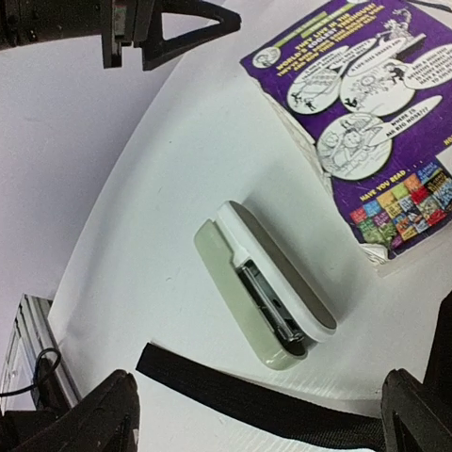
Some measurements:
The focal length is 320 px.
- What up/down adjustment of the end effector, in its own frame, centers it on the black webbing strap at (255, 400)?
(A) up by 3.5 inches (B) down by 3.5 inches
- B
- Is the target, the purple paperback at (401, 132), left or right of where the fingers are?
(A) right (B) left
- A
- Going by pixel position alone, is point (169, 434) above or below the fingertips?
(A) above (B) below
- B
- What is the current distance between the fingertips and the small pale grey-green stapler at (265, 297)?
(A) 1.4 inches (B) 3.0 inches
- B
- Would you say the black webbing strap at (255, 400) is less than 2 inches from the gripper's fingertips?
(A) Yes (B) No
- B
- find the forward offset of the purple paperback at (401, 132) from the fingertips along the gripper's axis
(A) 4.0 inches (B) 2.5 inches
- A
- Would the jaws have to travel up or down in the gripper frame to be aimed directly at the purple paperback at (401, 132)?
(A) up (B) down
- A
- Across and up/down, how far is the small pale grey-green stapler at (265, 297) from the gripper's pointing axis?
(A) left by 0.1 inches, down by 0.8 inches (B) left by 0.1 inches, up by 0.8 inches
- A
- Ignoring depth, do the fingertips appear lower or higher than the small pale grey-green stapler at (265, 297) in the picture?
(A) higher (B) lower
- B
